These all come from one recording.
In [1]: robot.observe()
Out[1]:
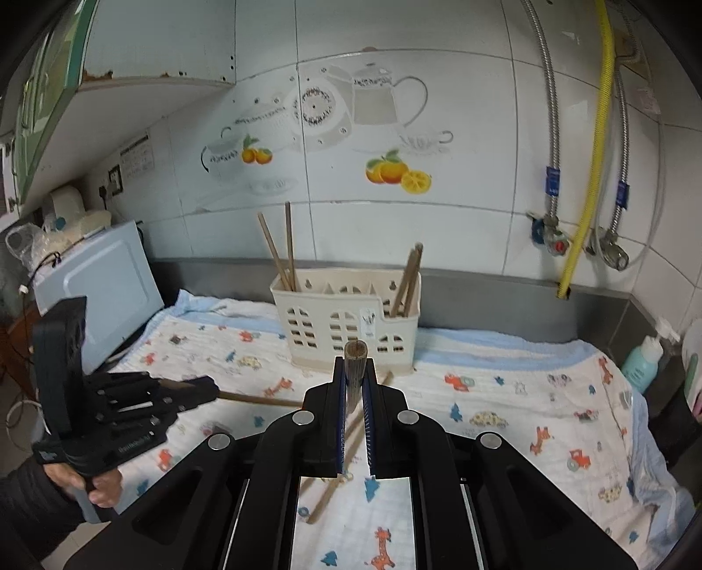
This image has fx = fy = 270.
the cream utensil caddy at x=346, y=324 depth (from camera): 0.347 meters.
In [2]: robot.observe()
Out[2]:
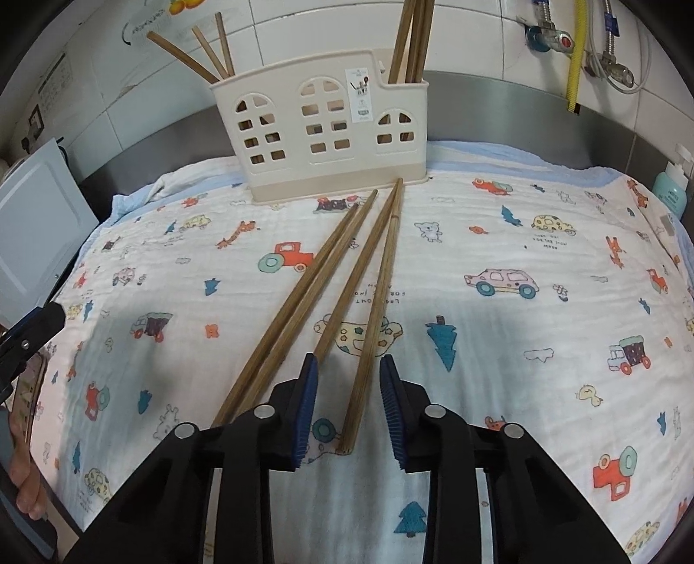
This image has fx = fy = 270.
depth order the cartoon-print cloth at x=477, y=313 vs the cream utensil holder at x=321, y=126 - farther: The cream utensil holder.
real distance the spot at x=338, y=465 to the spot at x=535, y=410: 0.107 meters.
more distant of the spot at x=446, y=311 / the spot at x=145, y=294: The spot at x=145, y=294.
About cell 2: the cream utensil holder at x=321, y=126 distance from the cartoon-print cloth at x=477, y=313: 0.196 meters.
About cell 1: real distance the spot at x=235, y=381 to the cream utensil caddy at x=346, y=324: 0.209 meters.
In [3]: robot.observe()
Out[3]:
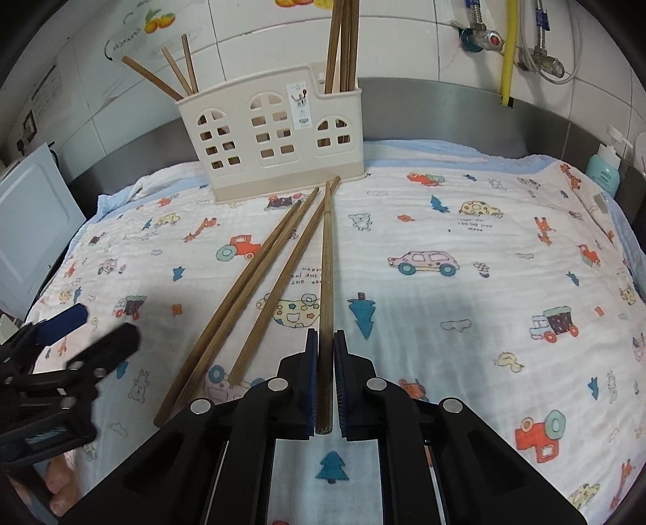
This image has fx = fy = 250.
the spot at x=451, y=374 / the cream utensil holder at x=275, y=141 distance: 0.257 meters.
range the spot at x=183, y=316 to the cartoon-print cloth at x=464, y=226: 0.260 meters.
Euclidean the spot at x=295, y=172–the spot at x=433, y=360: 0.231 meters.
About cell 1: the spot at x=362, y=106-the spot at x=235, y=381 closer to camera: The spot at x=362, y=106.
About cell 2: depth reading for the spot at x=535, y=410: 0.107 meters.
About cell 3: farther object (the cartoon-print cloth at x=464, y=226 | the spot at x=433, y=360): The cartoon-print cloth at x=464, y=226.
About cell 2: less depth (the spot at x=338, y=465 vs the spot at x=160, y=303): The spot at x=338, y=465.
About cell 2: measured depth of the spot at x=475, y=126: 0.280 meters.
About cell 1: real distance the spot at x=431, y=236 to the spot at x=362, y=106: 0.232 meters.
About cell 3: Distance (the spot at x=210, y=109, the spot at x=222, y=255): 0.153 meters.
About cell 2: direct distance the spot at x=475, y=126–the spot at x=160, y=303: 0.423 meters.
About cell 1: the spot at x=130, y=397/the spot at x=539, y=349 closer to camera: The spot at x=130, y=397.
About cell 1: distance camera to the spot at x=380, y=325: 0.342 meters.
